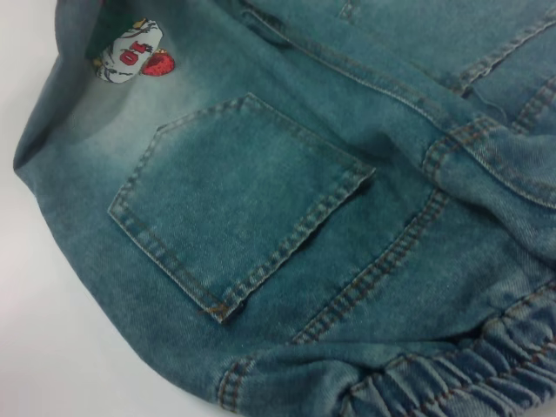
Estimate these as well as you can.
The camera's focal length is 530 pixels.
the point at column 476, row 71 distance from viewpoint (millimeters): 310
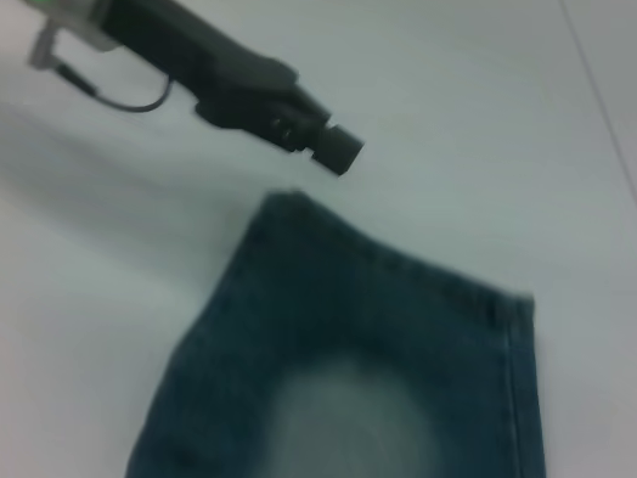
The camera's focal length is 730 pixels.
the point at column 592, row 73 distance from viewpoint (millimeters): 696
